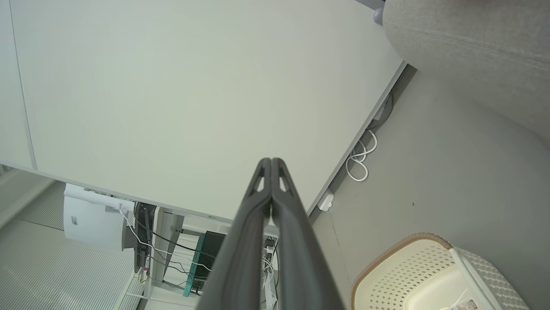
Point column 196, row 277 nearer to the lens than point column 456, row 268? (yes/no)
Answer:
no
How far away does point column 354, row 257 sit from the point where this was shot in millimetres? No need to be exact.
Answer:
731 mm
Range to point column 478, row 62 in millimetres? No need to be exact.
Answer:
196 mm
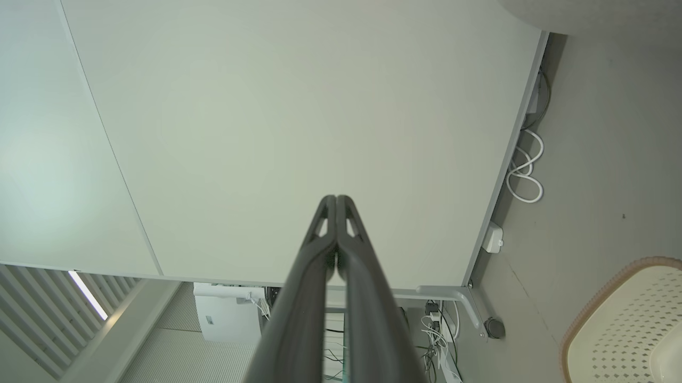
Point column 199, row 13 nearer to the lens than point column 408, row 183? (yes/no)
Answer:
yes
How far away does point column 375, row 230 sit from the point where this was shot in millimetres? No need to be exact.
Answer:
863 mm
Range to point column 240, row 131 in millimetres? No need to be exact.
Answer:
712 mm
